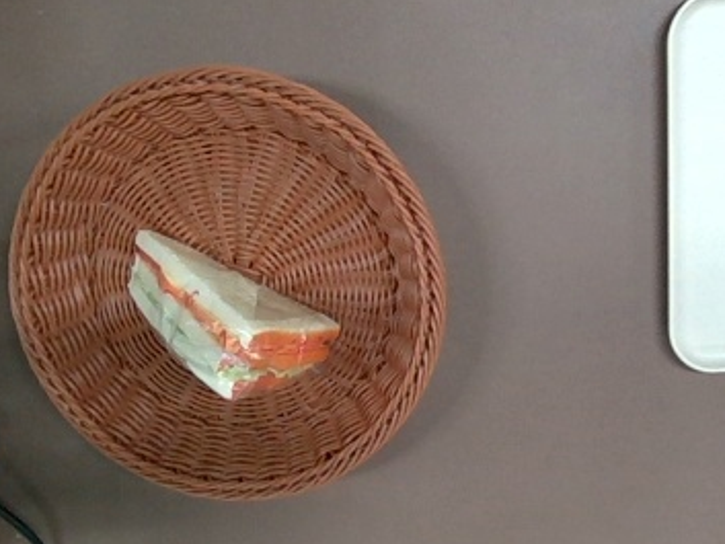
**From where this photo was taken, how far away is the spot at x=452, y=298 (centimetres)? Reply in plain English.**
Measured from the camera, the spot at x=452, y=298 is 58.3 centimetres away.

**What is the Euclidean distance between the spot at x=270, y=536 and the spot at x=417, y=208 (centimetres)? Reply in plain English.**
The real-world distance between the spot at x=270, y=536 and the spot at x=417, y=208 is approximately 29.9 centimetres.

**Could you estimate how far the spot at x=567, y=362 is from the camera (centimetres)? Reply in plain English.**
Measured from the camera, the spot at x=567, y=362 is 58.1 centimetres away.

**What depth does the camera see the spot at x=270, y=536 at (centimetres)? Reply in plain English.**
The spot at x=270, y=536 lies at roughly 63.3 centimetres from the camera.

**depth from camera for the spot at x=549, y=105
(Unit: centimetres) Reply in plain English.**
In camera coordinates, the spot at x=549, y=105 has a depth of 55.2 centimetres.

